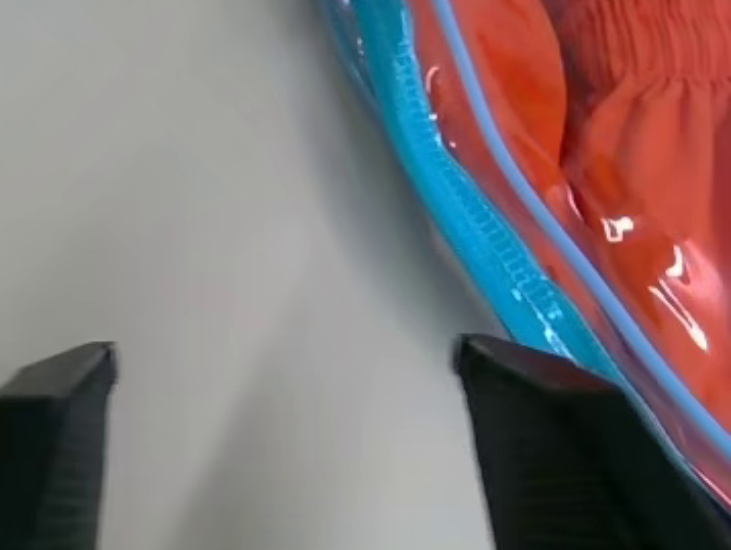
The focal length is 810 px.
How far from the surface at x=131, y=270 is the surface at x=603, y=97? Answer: Around 12 cm
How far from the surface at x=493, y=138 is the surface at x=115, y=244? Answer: Around 8 cm
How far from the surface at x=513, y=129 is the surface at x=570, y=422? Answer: Around 11 cm
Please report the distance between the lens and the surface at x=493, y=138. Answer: Around 17 cm
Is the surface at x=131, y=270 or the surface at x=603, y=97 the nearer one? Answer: The surface at x=131, y=270
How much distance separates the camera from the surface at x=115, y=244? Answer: Around 17 cm
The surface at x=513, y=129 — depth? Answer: Around 18 cm
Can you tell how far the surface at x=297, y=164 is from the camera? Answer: Around 19 cm
